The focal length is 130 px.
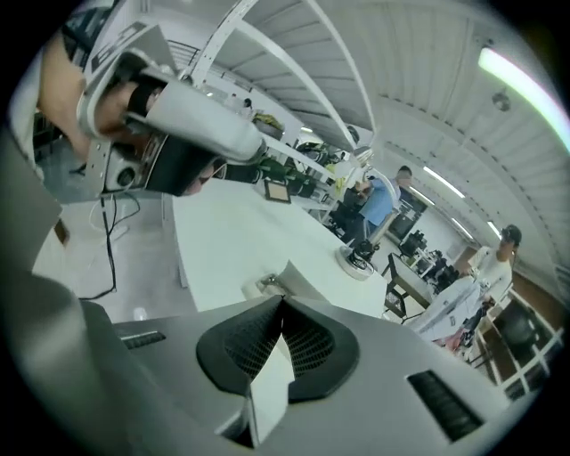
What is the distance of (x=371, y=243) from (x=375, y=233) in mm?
33

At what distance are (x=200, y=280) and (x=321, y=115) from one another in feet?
4.37

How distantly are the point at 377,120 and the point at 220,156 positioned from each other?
4.09 meters

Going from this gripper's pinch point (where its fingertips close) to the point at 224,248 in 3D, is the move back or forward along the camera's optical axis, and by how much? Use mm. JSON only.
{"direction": "forward", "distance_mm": 168}

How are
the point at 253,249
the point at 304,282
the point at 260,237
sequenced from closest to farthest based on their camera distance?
the point at 304,282
the point at 253,249
the point at 260,237

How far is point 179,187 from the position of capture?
0.323 ft

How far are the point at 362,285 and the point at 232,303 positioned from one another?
382 mm

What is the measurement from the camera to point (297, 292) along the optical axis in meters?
0.23

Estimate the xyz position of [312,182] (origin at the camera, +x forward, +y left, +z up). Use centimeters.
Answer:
(149.9, -31.0, 52.3)

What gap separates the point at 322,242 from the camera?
1.648 feet

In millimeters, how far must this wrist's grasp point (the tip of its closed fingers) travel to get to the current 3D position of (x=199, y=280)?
162

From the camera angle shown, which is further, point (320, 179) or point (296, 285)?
point (320, 179)

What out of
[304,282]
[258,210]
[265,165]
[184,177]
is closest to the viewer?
[184,177]

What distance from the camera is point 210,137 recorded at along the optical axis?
65 millimetres

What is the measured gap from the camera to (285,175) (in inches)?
46.07

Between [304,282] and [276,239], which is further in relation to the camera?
[276,239]

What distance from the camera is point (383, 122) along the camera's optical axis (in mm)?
2279

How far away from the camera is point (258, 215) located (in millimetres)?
460

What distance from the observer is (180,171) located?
0.09 m

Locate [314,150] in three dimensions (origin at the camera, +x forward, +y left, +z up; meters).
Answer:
(1.241, -0.299, 0.784)

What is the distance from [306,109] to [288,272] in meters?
1.32

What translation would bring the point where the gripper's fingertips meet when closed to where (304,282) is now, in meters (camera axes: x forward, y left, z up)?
(0.122, -0.040, -0.046)

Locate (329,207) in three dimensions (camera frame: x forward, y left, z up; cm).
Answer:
(190.5, -65.4, 28.1)

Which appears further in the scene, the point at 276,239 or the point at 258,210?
the point at 258,210

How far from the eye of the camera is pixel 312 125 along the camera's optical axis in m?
1.26

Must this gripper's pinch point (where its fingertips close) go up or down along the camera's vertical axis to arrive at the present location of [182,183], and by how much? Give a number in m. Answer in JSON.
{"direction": "up", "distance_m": 0.091}

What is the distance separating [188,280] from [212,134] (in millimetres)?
215
